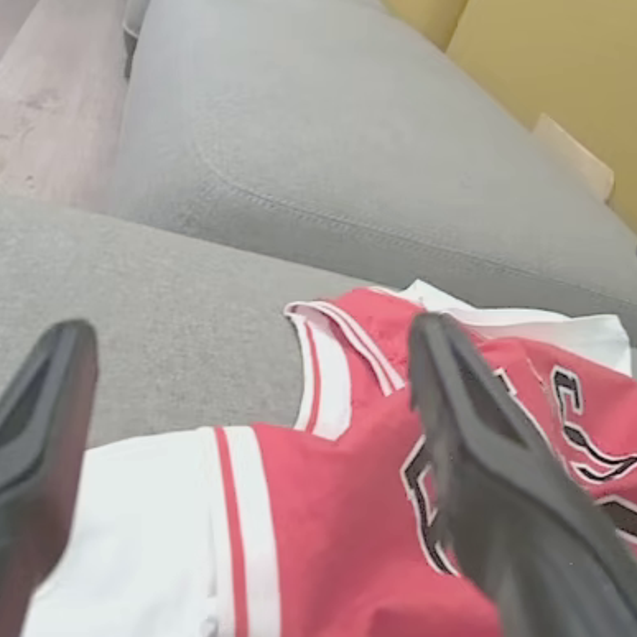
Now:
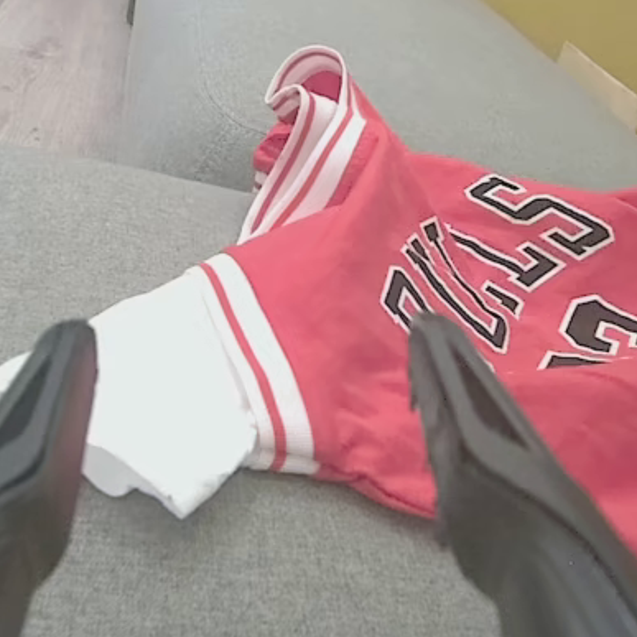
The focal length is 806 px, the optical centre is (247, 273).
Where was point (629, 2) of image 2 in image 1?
[602, 78]
